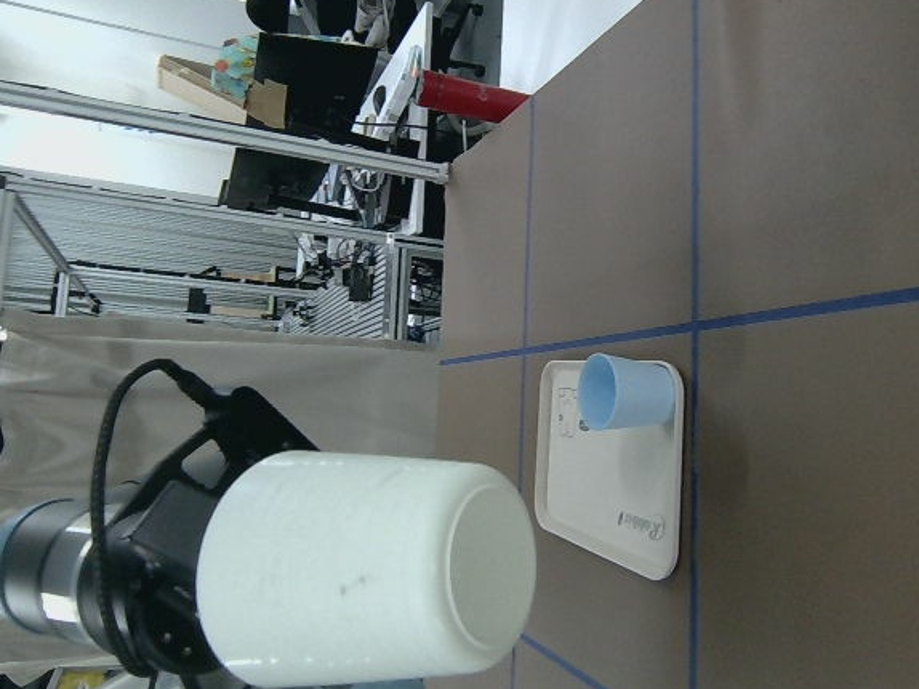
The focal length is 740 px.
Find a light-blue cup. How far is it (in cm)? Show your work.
Pixel: (625, 391)
Opposite edges: (578, 392), (674, 392)
Apparent size = 674 - 578 = 96 px
Physical size ~ 9.7 cm
Distance = focal length * physical size / apparent size = 740 * 9.7 / 96 = 74.8 cm
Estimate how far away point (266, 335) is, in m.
1.886
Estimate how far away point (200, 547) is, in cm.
28.0
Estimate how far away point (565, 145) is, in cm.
103.3
